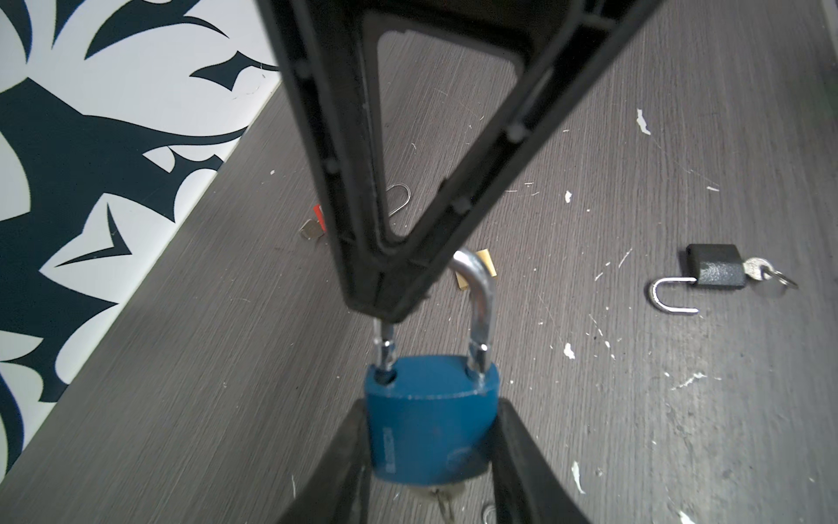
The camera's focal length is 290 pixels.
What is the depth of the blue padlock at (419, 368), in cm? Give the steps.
Physical size ≈ 3.6 cm
Endpoints: (368, 372), (493, 364)
Size in the image = √((493 − 368)² + (372 − 364)²) = 125 px
Depth = focal length × physical size ÷ size in the image = 290 × 3.6 ÷ 125 = 8.4 cm
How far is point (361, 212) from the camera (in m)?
0.06
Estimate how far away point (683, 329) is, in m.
0.22
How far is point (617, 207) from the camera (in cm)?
27.1
